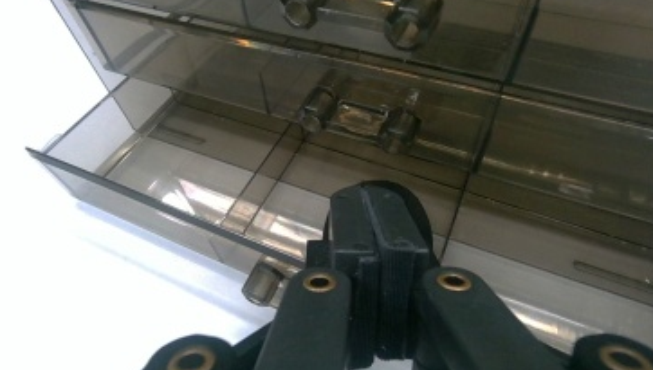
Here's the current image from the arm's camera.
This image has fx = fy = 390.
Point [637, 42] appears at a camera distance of 3.0 inches.
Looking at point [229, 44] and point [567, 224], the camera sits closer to point [229, 44].
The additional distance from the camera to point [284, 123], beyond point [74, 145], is 1.5 inches.
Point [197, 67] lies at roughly 5.3 inches from the camera.
